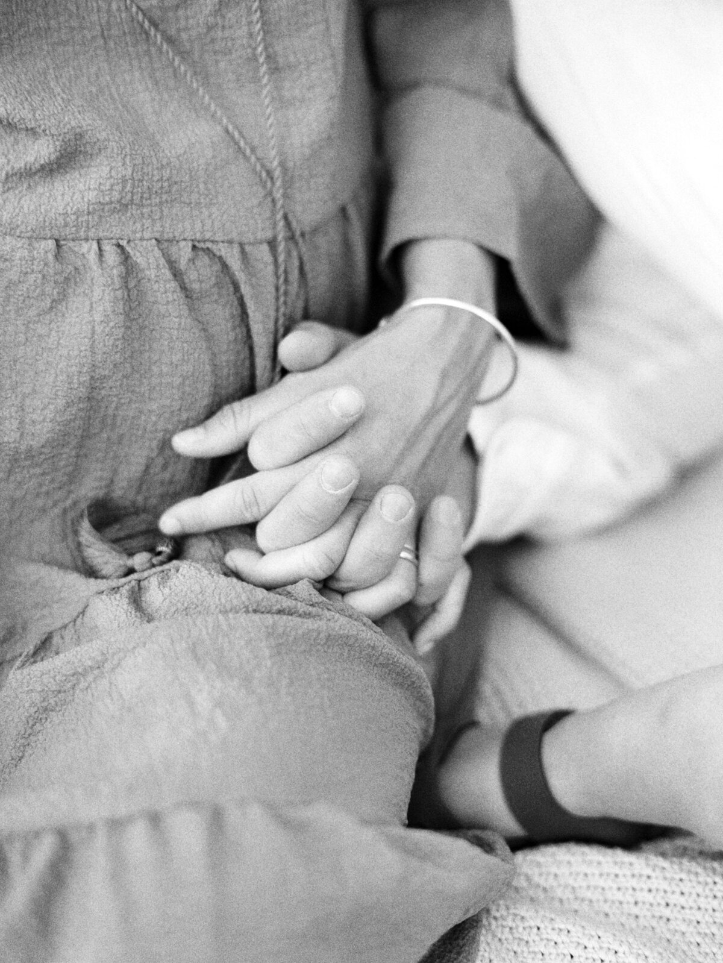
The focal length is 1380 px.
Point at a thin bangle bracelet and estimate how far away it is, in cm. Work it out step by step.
Pixel: (484, 318)
Opposite edges: (416, 297), (516, 373)
Apparent span = sqrt((516 - 416)^2 + (373 - 297)^2) = 126 px
Real span: about 6.3 cm
Distance from the camera = focal length * real span / apparent span = 1380 * 6.3 / 126 = 69.0 cm
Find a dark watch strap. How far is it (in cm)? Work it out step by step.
Pixel: (542, 799)
Opposite edges: (503, 740), (619, 845)
Apparent span = sqrt((619 - 503)^2 + (845 - 740)^2) = 156 px
Real span: about 7.3 cm
Distance from the camera = focal length * real span / apparent span = 1380 * 7.3 / 156 = 64.6 cm
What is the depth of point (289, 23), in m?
0.629
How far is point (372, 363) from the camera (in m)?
0.656
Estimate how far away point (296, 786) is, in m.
0.546
